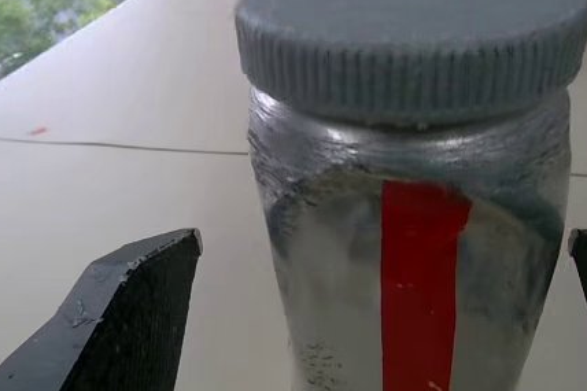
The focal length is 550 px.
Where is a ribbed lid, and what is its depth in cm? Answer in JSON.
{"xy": [398, 44], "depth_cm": 5.5}
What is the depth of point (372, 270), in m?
0.072
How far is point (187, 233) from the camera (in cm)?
9.3
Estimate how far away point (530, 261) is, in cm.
7.3
